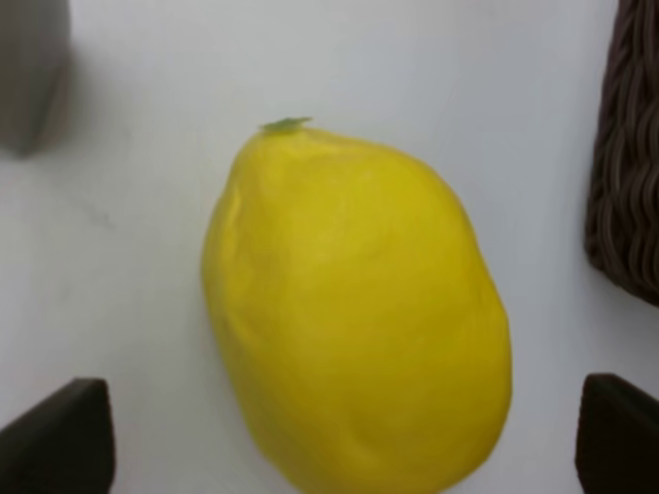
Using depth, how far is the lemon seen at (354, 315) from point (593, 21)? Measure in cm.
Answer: Close to 15.5 centimeters.
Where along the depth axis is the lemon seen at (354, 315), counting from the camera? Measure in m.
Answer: Around 0.115 meters.
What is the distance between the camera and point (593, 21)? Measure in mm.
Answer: Around 210 millimeters.
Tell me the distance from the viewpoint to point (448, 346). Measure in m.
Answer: It's about 0.121 meters away.
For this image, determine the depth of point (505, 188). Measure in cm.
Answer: Looks like 20.2 centimeters.
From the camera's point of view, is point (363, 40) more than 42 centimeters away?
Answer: no
